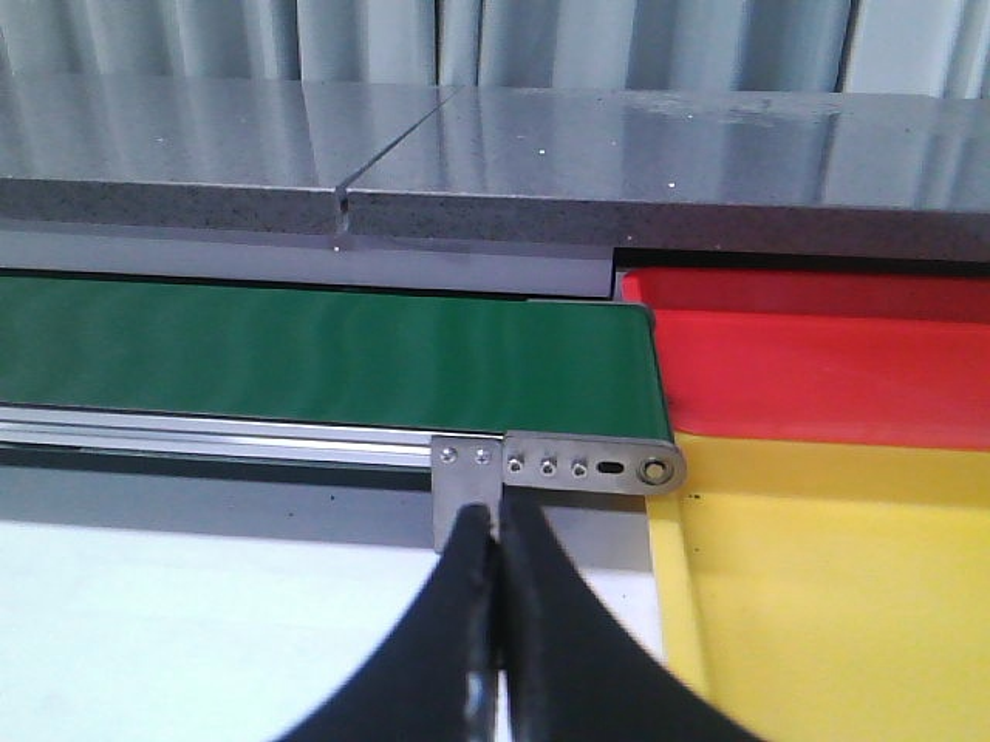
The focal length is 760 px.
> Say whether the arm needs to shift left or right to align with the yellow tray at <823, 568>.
Right
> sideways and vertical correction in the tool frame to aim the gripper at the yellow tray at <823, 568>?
6.0 inches to the right, 5.9 inches down
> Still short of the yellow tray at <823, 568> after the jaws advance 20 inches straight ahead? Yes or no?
No
